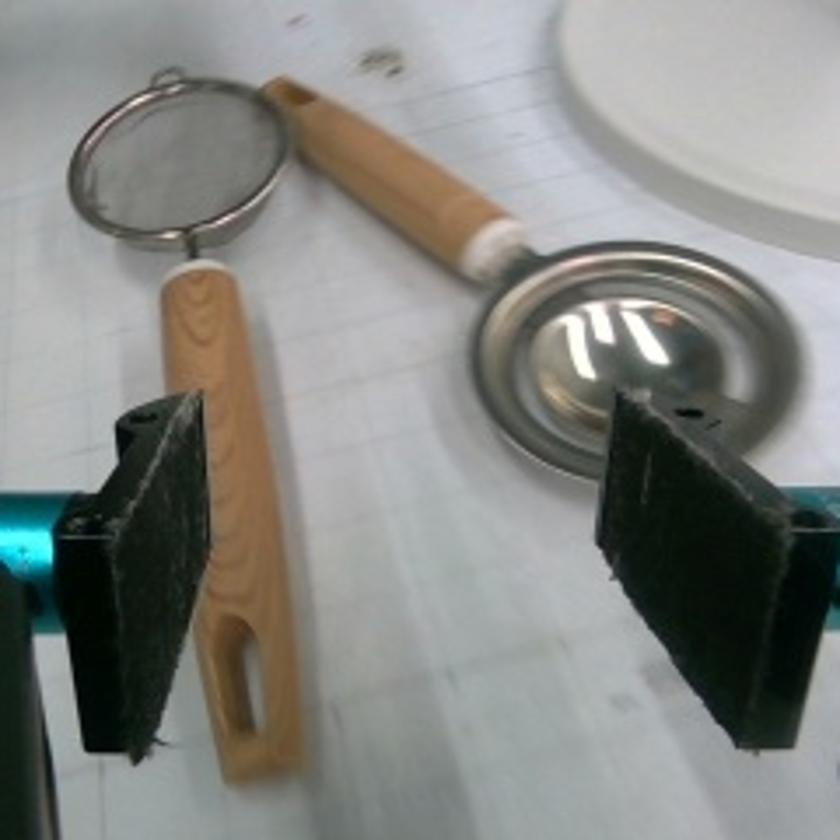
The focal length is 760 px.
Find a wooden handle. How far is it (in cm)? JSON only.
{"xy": [243, 614], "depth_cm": 14.5}
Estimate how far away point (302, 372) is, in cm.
20.2
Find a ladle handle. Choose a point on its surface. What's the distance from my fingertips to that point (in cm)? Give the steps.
Where the fingertips would meet: at (389, 476), depth ≈ 11.2 cm
Ladle handle: at (439, 211), depth ≈ 20.4 cm
Forward = object depth − fingertip depth = 20.4 − 11.2 = 9.2 cm
Right of the fingertips ≈ 2.1 cm
Down from the fingertips ≈ -6.4 cm
Distance = √(forward² + right² + down²) = √(9.2² + 2.1² + (-6.4)²) = 11.4 cm
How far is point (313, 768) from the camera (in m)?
0.144
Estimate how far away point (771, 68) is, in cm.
23.5
